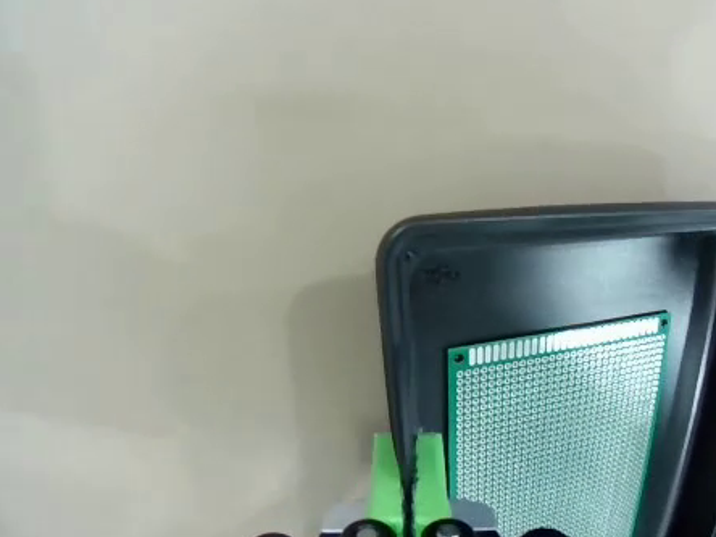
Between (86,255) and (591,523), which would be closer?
(86,255)

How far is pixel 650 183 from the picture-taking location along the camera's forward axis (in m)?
0.163

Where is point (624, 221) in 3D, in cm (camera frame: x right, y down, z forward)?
(6.7, -1.2, 13.6)

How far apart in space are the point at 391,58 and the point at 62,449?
5.87 inches

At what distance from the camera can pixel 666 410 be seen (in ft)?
0.622

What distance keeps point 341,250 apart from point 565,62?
8.2 centimetres

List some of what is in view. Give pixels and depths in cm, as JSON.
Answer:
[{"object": "board", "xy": [560, 421], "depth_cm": 17.7}]

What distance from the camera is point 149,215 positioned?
0.145m

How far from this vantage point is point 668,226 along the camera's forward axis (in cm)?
13.9

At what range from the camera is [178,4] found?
0.432ft

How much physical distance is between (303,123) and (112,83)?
5.1cm

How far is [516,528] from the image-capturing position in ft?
0.606

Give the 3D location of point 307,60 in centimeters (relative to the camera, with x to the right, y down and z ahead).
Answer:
(-1.3, -5.2, 14.0)

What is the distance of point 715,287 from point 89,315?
0.659 ft

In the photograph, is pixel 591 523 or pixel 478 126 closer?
pixel 478 126

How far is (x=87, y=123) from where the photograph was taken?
0.447ft

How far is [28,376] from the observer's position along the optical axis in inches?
5.97

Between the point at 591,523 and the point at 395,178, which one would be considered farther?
the point at 591,523
